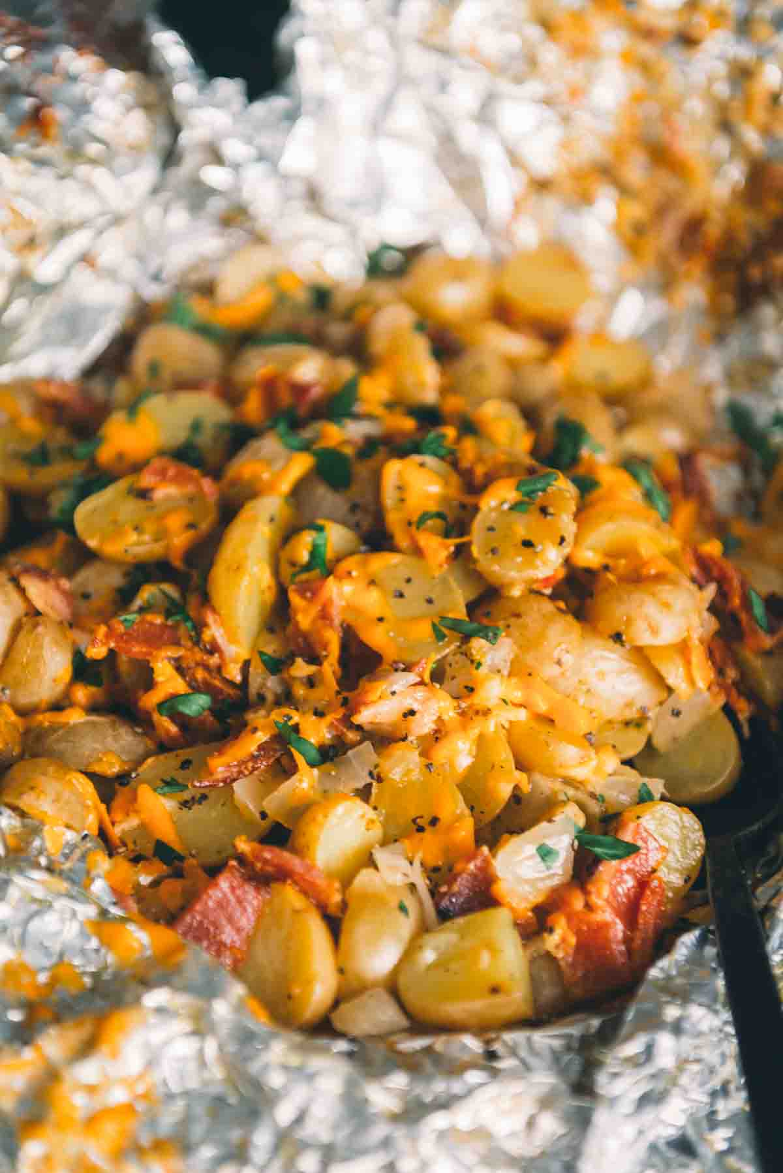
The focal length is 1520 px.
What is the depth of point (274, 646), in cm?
37.7
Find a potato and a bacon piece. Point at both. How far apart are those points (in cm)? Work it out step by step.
Potato: at (249, 569), depth ≈ 37.5 cm
Bacon piece: at (608, 918), depth ≈ 34.3 cm
Difference across the image ≈ 11.5 cm
Depth difference = 37.5 - 34.3 = 3.2 cm
Distance = √(difference across the image² + depth difference²) = √(11.5² + 3.2²) = 11.9 cm
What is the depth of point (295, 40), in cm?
49.5
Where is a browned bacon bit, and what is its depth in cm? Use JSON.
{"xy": [290, 871], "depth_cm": 33.9}
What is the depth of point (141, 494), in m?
0.405
